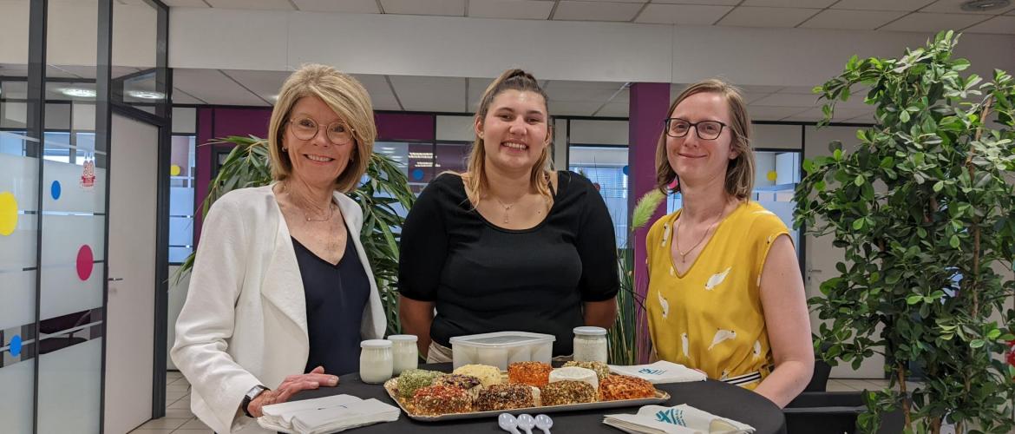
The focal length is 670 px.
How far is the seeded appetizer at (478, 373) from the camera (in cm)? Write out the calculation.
Endpoints: (453, 371), (502, 378)
Real span ≈ 10.2 cm
Span in pixels = √((502 - 453)² + (378 - 371)²) = 49 px
Depth = focal length · real span / span in pixels = 670 · 10.2 / 49 = 139.5 cm
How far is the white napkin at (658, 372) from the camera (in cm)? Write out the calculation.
Endpoints: (608, 365), (707, 378)
Real span ≈ 22.1 cm
Span in pixels = √((707 - 608)² + (378 - 365)²) = 100 px
Depth = focal length · real span / span in pixels = 670 · 22.1 / 100 = 148.1 cm
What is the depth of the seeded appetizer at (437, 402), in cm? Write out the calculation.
Endpoints: (408, 407), (472, 400)
Real span ≈ 11.3 cm
Span in pixels = √((472 - 408)² + (407 - 400)²) = 64 px
Depth = focal length · real span / span in pixels = 670 · 11.3 / 64 = 118.3 cm
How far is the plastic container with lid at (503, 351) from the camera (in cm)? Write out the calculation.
Endpoints: (450, 350), (552, 350)
Real span ≈ 22.9 cm
Span in pixels = 552 - 450 = 102 px
Depth = focal length · real span / span in pixels = 670 · 22.9 / 102 = 150.4 cm
